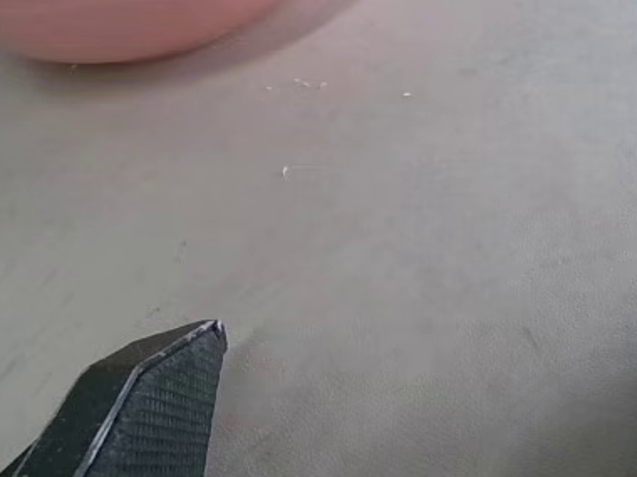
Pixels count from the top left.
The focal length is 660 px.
<question>Work out how far the spot at pixel <585, 467> is from the camera's viewpoint.</question>
<answer>9cm</answer>
<question>How much distance separates the camera from the spot at pixel <89, 238>?</question>
<answer>14cm</answer>
<question>distance camera the tabletop at <535, 191></question>
<answer>13cm</answer>
<question>the spot at pixel <543, 101> further from lens than the spot at pixel <223, 297>
Reply YES or NO.</question>
<answer>YES</answer>
<question>How much is the distance from the spot at pixel <238, 236> to the tabletop at <535, 191>?</question>
<answer>6cm</answer>
<question>distance camera the spot at pixel <103, 420></question>
<answer>7cm</answer>
<question>Is the camera more than 10cm away from the spot at pixel <238, 236>? Reply YES or NO.</question>
<answer>YES</answer>
<question>How far into the scene is the spot at pixel <191, 471>, counting from the camera?</question>
<answer>9cm</answer>
